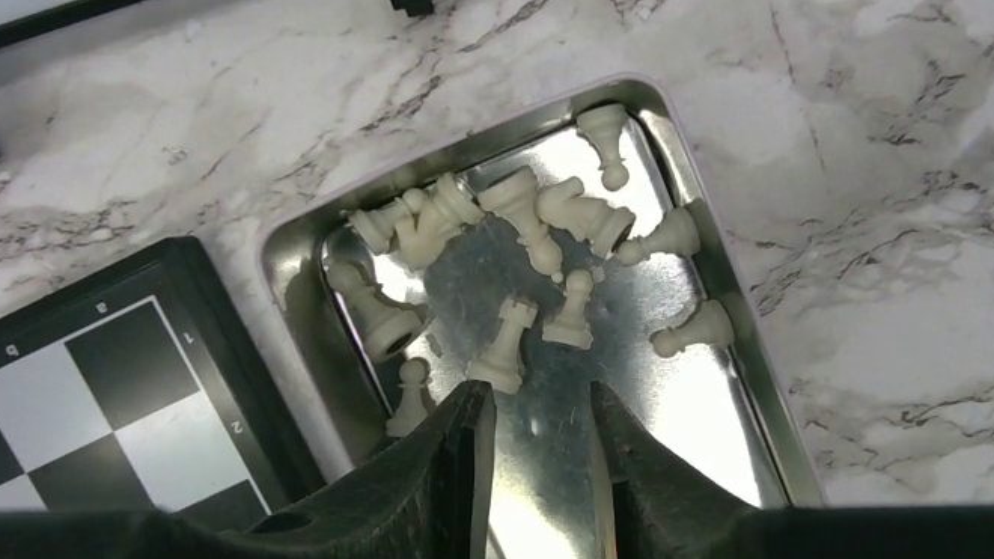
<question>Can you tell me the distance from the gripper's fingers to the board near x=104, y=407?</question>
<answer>15.0 cm.</answer>
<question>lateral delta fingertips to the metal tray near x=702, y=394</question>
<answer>Right by 5.2 cm.</answer>
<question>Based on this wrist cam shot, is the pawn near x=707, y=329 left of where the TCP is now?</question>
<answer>No.</answer>
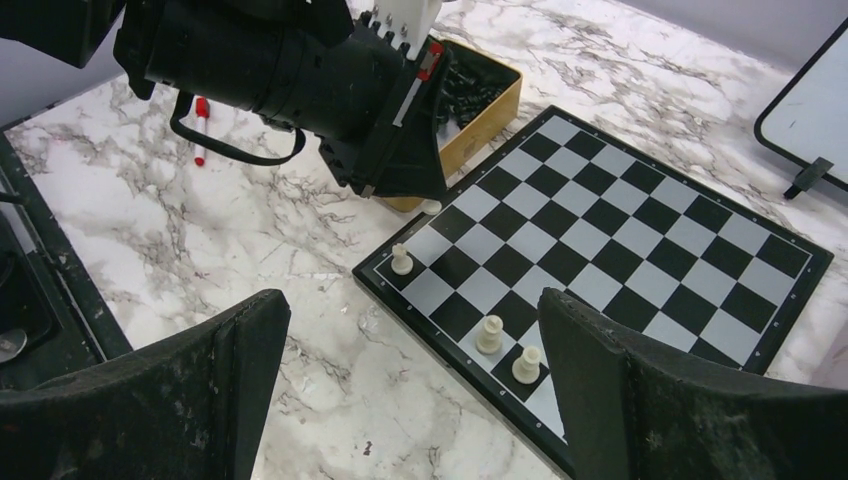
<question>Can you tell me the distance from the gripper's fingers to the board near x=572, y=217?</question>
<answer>27.5 cm.</answer>
